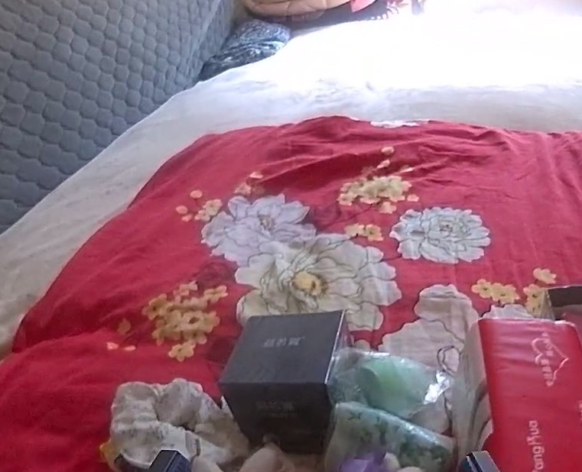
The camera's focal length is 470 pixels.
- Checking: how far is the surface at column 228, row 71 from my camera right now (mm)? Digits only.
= 1327
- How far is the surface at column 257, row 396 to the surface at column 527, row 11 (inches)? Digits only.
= 115.6
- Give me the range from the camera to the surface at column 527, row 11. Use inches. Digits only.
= 93.6
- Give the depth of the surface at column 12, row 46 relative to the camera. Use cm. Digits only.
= 77.3
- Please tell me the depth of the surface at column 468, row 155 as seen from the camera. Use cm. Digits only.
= 62.0
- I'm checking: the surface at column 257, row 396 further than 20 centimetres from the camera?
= Yep.
